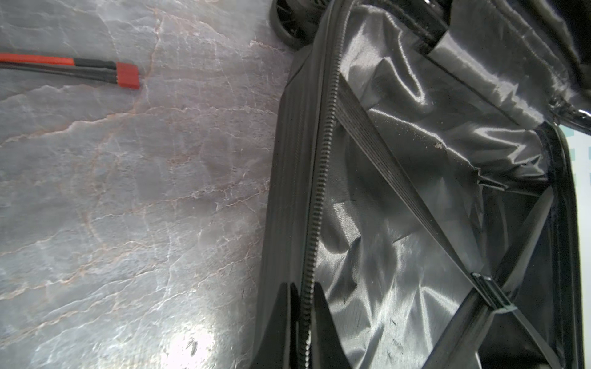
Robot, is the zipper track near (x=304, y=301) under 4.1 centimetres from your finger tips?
Yes.
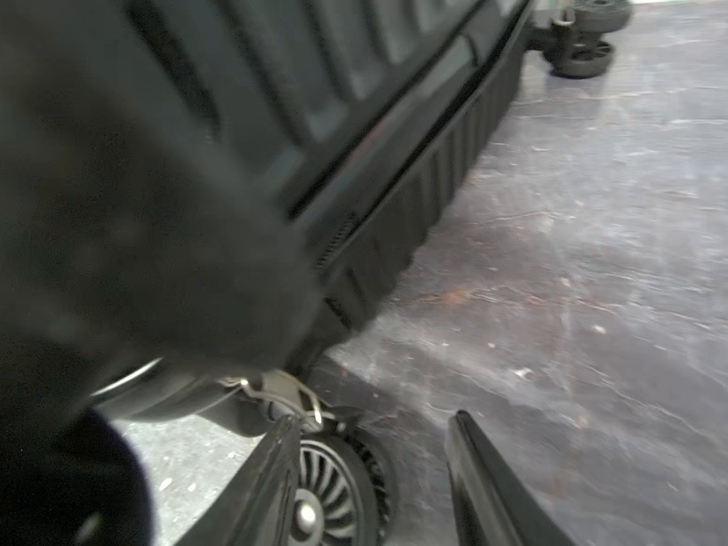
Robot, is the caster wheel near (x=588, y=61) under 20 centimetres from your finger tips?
No.
